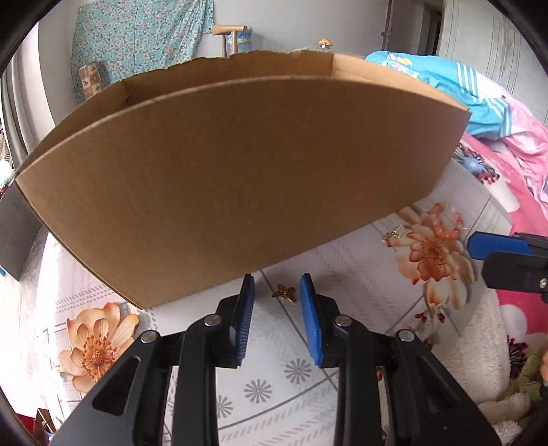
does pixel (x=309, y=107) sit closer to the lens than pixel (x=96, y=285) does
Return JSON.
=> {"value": true}
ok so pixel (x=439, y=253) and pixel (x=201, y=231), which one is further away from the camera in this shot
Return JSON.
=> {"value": "pixel (x=439, y=253)"}
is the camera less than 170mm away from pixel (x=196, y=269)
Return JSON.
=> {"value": true}
